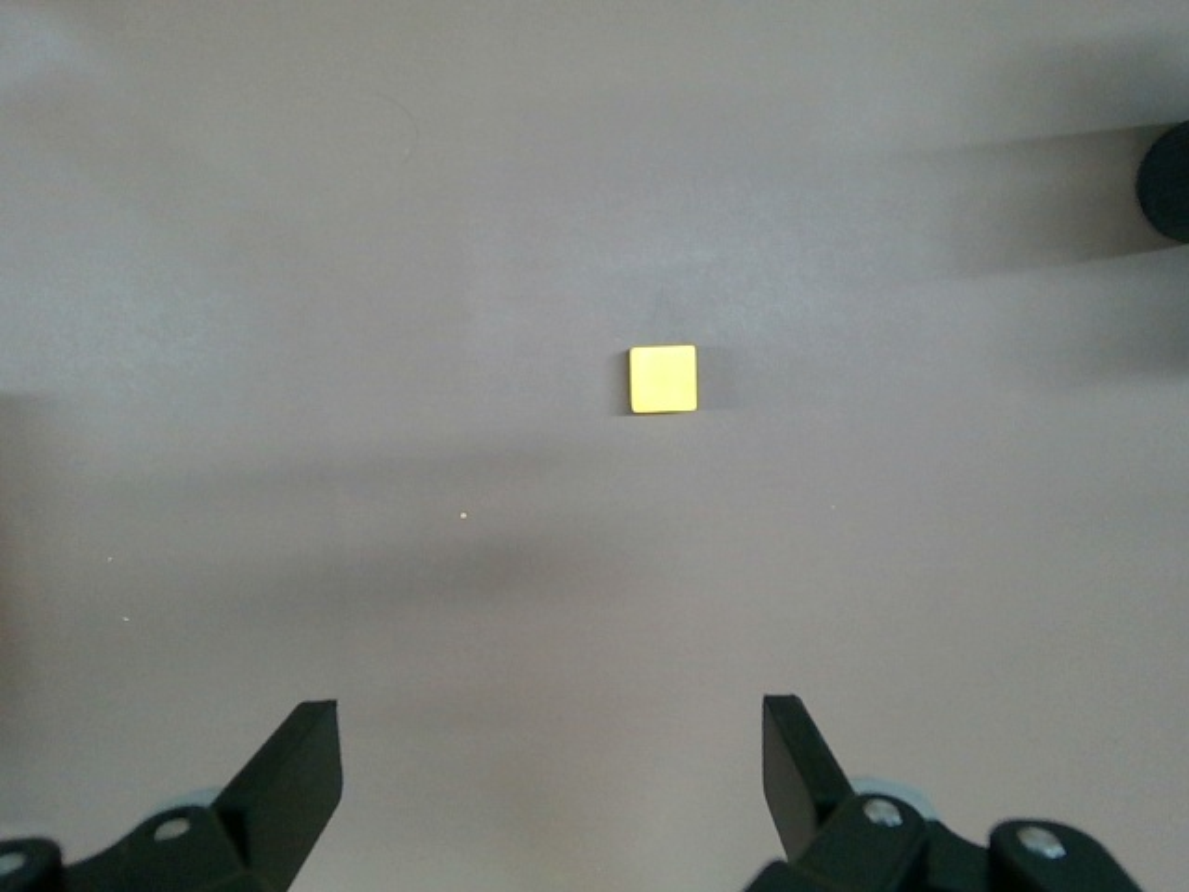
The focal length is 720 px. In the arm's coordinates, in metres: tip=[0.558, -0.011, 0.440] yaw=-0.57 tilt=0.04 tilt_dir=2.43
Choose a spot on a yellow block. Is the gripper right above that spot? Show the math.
Yellow block: pixel (662, 372)
Where the gripper would land: (600, 461)
Gap right in the picture ~ 0.050 m
Gap up in the picture ~ 0.075 m
Picture right, in the arm's axes = (cos(yaw), sin(yaw)) = (cos(-0.57), sin(-0.57)) = (0.842, -0.540)
Picture up, in the arm's axes = (-sin(yaw), cos(yaw)) = (0.540, 0.842)
Move = gap right * picture right + gap up * picture up = 0.050 * (0.842, -0.540) + 0.075 * (0.540, 0.842) = (0.083, 0.036) m
New position = tip + move = (0.558, -0.011) + (0.083, 0.036) = (0.641, 0.025) m
Distance to move = sqrt(0.083**2 + 0.036**2) = 0.090 m
Lined up (within 0.02 m)? 0.090 >= 0.02, so no
